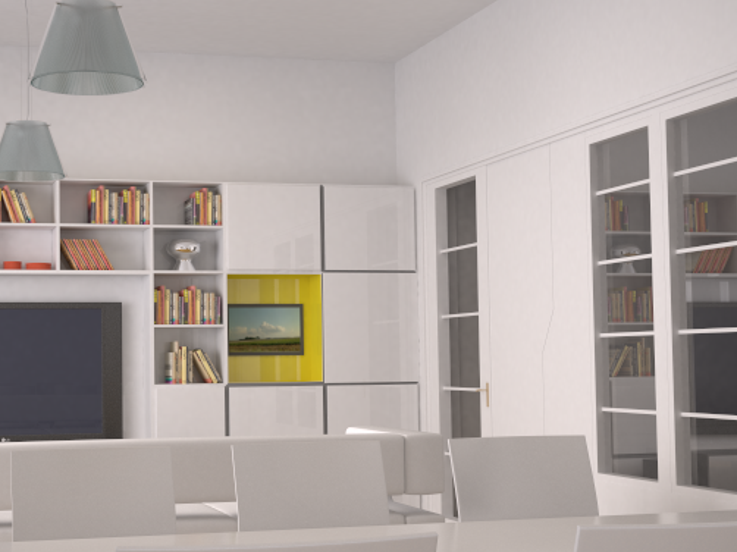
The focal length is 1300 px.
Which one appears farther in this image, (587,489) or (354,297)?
(354,297)

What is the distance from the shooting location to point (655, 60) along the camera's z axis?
6.90 m

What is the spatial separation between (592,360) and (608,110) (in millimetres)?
1385

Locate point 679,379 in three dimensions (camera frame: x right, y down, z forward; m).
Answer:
(1.55, 0.52, 6.74)

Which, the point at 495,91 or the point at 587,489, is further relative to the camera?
the point at 495,91

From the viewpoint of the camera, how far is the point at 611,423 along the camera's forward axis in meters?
7.36

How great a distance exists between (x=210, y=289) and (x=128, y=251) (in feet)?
2.22

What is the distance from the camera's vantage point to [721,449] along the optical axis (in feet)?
21.1

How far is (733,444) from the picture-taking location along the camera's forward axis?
6.34 m

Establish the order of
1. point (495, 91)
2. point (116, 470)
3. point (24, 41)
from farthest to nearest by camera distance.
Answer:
point (24, 41), point (495, 91), point (116, 470)

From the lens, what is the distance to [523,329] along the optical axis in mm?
8250

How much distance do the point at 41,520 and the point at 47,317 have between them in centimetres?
566

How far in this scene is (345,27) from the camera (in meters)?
9.16

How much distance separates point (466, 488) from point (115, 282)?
5741 millimetres

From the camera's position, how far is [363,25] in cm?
914

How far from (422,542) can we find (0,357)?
757 cm

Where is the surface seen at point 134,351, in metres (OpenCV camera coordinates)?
(-1.71, 0.55, 9.39)

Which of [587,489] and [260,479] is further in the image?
[587,489]

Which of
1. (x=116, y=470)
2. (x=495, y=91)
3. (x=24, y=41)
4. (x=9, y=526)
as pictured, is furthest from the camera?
(x=24, y=41)

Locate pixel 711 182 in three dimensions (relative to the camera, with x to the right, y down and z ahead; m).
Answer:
(1.64, -0.45, 6.52)

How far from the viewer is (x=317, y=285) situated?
9.70m

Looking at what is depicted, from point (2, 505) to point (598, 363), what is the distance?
3.65 m

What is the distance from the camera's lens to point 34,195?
30.2 feet
